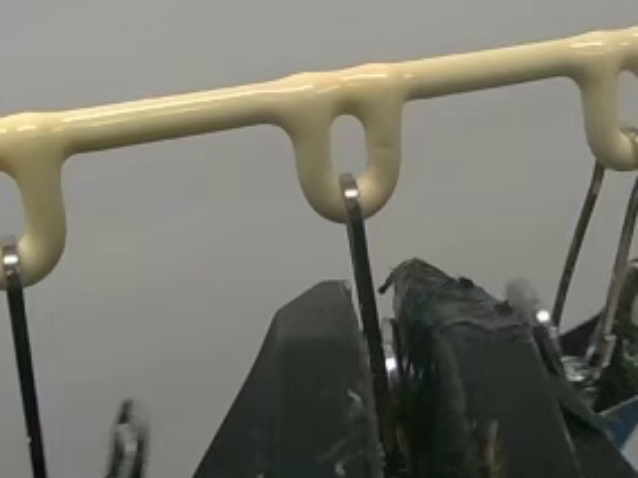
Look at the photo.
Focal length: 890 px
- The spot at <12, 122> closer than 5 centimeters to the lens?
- no
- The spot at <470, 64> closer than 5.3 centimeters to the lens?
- no
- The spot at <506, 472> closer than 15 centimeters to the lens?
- yes
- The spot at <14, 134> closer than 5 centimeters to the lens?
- no
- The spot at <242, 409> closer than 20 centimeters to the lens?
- yes
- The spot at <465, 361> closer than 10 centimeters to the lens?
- yes
